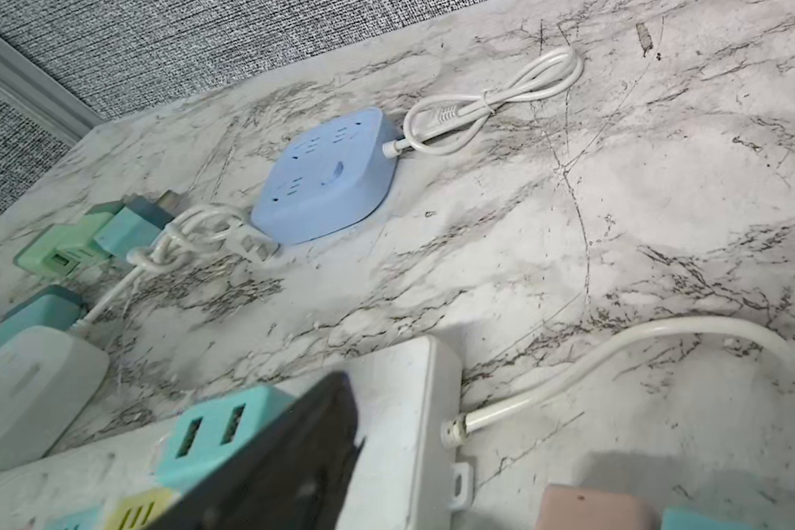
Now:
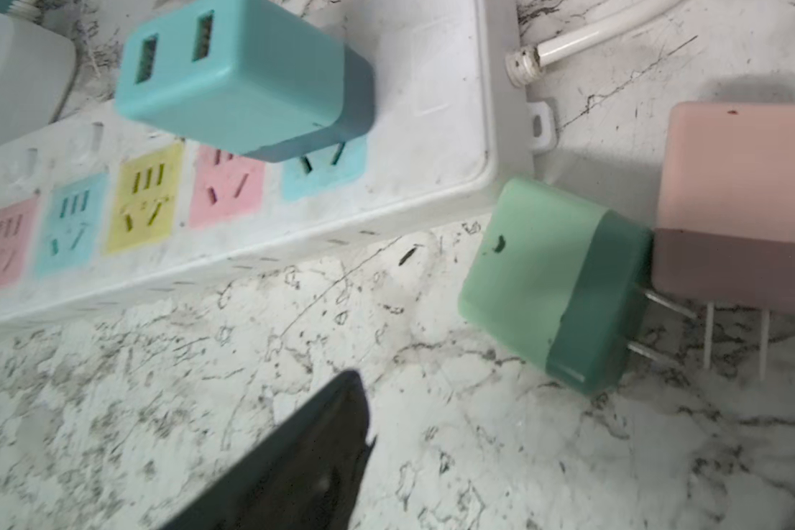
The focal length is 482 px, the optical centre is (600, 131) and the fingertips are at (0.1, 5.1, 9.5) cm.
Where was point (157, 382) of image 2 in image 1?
out of view
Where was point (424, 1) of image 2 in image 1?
[390, 375]
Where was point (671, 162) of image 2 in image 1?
out of view
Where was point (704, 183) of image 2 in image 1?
out of view
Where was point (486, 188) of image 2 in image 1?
out of view
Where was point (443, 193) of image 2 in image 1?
out of view
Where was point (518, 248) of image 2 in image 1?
out of view
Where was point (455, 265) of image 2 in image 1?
out of view
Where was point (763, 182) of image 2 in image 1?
out of view
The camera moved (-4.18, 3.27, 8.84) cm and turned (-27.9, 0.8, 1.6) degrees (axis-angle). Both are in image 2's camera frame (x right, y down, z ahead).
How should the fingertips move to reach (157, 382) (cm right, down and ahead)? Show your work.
Match in image 1: out of view, so can't triangulate
Depth by eye ≈ 19.5 cm
Right of the camera ≈ -18.0 cm
Down from the camera ≈ 9.5 cm
Offset = (right, down, depth) − fingertips = (-18.0, 9.5, 19.5) − (0.1, 5.1, 9.5) = (-18.1, 4.4, 10.0) cm
Is that point where the fingertips would close? no
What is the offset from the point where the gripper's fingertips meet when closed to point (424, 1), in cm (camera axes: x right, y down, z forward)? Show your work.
Match in image 1: (390, 375)
Lens distortion: small, but non-square pixels can throw off triangulation
Depth by eye ≈ 16.2 cm
Right of the camera ≈ -5.9 cm
Down from the camera ≈ -4.1 cm
Offset = (right, down, depth) − fingertips = (-5.9, -4.1, 16.2) − (0.1, 5.1, 9.5) = (-6.0, -9.2, 6.7) cm
Is that point where the fingertips would close? no
